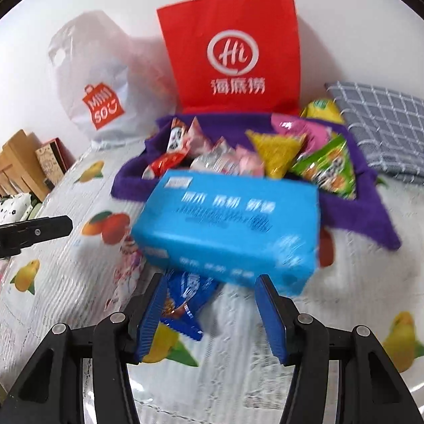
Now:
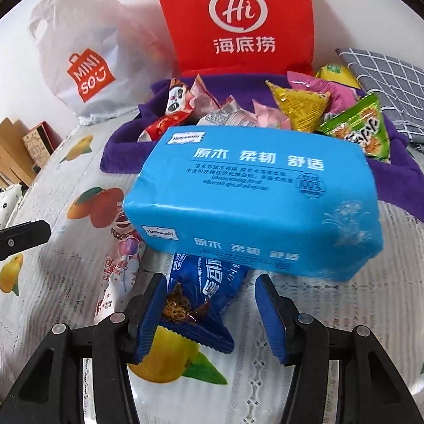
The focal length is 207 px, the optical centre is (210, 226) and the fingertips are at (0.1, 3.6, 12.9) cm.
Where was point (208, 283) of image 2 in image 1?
[187, 290]
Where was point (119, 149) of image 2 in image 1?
[127, 182]
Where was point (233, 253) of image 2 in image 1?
[208, 269]
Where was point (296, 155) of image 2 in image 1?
[255, 200]
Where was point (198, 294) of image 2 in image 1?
[179, 297]
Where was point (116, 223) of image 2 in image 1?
[124, 242]
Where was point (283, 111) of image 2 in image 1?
[260, 155]
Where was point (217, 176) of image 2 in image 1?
[196, 215]
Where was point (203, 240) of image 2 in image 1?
[186, 259]
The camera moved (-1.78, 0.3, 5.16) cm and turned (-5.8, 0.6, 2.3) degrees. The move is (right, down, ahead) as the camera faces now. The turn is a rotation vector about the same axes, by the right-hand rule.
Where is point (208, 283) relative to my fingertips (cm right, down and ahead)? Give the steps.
Same point in image 1: (187, 290)
Lens distortion: too large to triangulate
Depth ~ 12.4 cm
Right of the camera = (x - centre x) * depth / focal length = (208 - 210) * 12.4 / 207 = -0.1 cm
Down from the camera = (y - centre y) * depth / focal length = (283 - 226) * 12.4 / 207 = 3.4 cm
From the fingertips = (right, down, depth) - fingertips = (-0.1, 3.4, 12.4) - (0.1, 3.6, 12.9) = (-0.2, -0.2, -0.5) cm
Between the fingers? yes
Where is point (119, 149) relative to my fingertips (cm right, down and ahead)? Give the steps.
Same point in image 1: (127, 182)
Lens distortion: too large to triangulate
Depth ~ 19.8 cm
Right of the camera ~ -9.9 cm
Down from the camera ~ -8.3 cm
From the fingertips = (right, down, depth) - fingertips = (-9.9, -8.3, 19.8) - (0.1, 3.6, 12.9) = (-10.0, -11.9, 6.9) cm
Between the fingers? no
